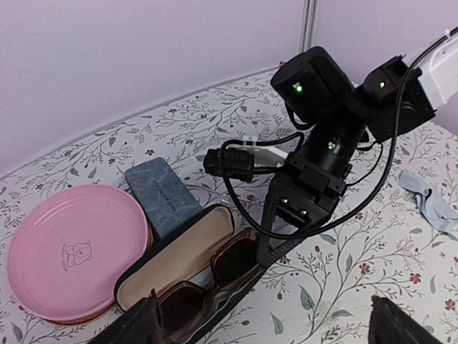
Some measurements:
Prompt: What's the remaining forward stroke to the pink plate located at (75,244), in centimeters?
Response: About 16.4 centimeters

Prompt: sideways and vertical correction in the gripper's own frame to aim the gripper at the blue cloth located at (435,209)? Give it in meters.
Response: 0.282 meters to the right, then 0.144 meters down

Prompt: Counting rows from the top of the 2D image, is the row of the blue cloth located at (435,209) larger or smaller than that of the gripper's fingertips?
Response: Smaller

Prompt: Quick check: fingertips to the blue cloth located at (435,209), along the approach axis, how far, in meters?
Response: About 0.280 meters

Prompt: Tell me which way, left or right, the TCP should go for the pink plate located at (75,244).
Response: Left

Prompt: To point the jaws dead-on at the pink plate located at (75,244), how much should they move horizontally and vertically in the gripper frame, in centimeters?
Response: 23.8 centimeters to the left, then 12.3 centimeters down

